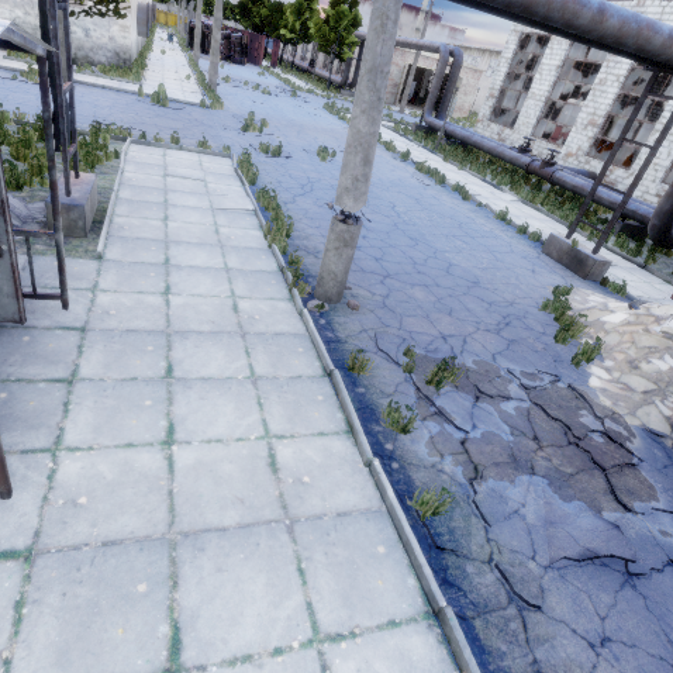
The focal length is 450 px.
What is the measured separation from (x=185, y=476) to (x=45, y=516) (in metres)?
1.13

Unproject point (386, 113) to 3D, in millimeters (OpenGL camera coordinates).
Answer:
(4207, 19144, -38519)

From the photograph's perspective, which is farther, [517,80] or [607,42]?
[517,80]

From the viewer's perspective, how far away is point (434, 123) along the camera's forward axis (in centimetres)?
2857

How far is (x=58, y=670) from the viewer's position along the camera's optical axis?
2808 mm

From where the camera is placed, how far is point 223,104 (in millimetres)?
21646

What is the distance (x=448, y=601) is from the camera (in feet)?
12.6

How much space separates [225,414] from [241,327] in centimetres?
181

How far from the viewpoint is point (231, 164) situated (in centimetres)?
1375

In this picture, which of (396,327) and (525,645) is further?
(396,327)

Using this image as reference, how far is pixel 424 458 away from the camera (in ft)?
17.0

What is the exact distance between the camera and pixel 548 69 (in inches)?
1026

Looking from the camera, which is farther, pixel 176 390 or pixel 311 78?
pixel 311 78

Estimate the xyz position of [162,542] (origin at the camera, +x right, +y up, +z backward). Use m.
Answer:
(-1.42, -1.68, -3.64)

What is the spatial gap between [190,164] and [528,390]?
1087 centimetres

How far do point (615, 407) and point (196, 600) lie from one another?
6440 mm

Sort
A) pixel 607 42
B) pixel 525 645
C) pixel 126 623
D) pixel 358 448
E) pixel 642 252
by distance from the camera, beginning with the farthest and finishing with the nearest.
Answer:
pixel 642 252
pixel 607 42
pixel 358 448
pixel 525 645
pixel 126 623

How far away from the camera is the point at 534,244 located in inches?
549

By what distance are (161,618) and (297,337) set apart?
4.03m

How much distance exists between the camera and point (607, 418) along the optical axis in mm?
6588

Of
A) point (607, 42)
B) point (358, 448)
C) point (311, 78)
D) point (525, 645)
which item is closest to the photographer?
point (525, 645)

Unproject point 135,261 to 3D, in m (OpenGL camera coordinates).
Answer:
(-3.35, 1.26, -7.35)

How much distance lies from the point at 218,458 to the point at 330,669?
204cm
